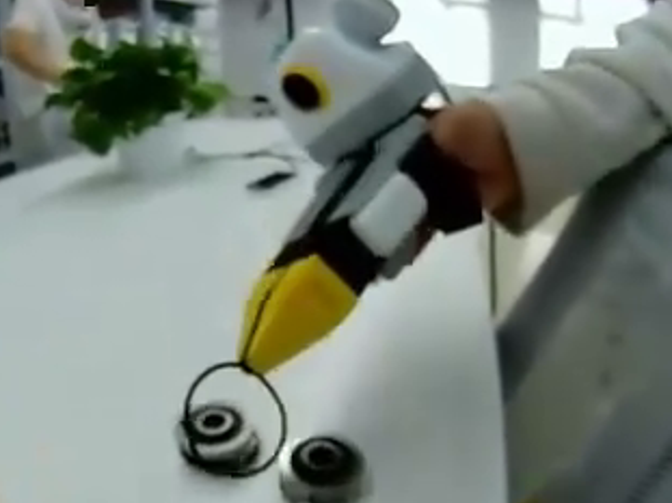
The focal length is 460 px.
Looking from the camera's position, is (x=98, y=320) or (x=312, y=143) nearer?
(x=312, y=143)

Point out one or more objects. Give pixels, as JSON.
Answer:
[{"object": "held ring", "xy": [230, 415]}]

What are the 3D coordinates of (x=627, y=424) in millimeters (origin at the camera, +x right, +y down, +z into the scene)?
(178, 92, 219)

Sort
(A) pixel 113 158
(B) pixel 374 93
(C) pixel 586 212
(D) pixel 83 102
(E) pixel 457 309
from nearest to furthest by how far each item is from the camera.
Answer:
(B) pixel 374 93 → (C) pixel 586 212 → (E) pixel 457 309 → (D) pixel 83 102 → (A) pixel 113 158

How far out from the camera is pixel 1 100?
2.231 meters

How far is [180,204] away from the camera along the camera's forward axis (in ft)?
2.221

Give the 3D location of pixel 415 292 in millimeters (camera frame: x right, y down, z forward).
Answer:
(73, 36, 413)

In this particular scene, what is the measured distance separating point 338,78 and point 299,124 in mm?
40

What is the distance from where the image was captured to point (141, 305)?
375 millimetres

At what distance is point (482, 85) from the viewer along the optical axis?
182.94 inches

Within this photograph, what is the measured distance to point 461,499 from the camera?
0.668 ft

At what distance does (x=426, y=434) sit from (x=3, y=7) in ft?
9.066

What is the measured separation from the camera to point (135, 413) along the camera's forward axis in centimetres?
24.8

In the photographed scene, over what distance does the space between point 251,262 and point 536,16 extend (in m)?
5.261

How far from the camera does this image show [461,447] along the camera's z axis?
0.238m

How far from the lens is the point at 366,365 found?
1.015 ft

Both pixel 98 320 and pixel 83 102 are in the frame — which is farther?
pixel 83 102

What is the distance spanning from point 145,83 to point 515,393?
2.507ft
